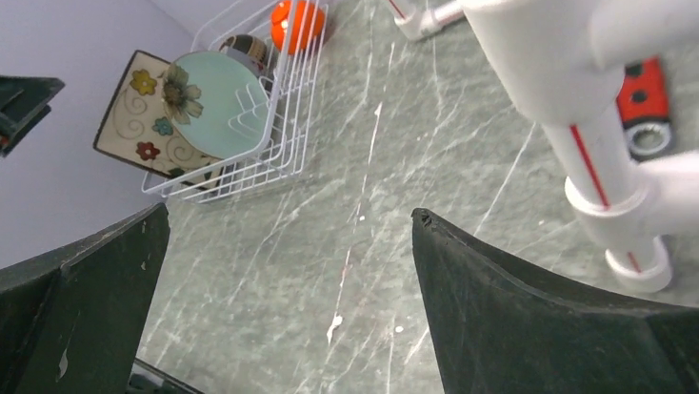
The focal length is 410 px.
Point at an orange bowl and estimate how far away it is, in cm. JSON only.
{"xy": [310, 14], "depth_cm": 73.7}
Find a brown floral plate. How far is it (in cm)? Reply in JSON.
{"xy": [139, 136], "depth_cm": 68.7}
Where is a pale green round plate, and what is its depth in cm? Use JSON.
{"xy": [220, 76], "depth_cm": 69.9}
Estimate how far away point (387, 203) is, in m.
0.50
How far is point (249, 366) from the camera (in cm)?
52.8
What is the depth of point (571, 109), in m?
0.14
